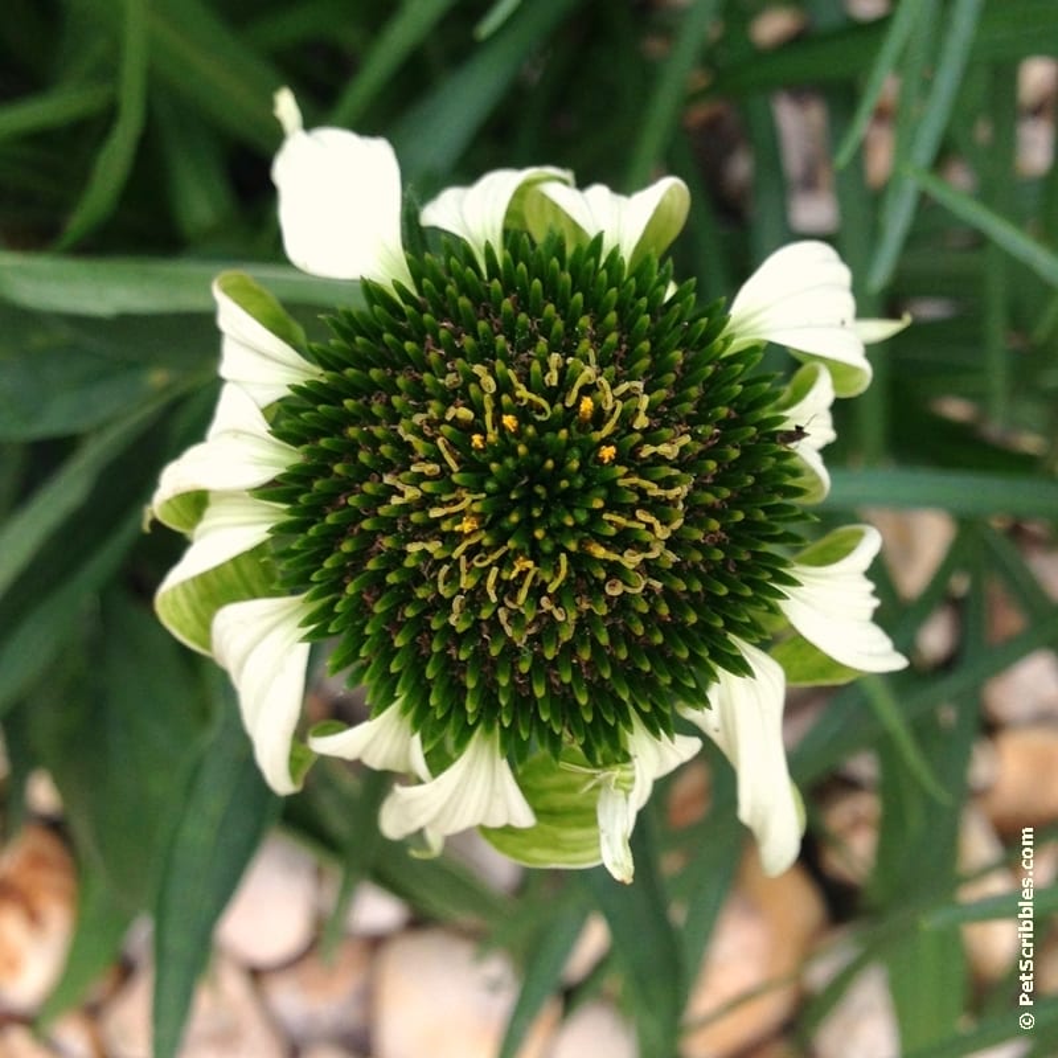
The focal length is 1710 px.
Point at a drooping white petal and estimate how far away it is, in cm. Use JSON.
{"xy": [755, 754], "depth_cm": 12.2}
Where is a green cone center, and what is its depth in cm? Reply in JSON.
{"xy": [534, 499], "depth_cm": 11.7}
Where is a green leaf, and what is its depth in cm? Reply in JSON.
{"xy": [127, 749], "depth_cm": 19.3}
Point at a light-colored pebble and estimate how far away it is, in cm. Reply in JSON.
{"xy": [271, 907], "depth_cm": 24.0}
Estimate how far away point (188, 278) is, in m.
0.131
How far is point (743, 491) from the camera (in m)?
0.120
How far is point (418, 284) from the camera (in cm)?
12.0
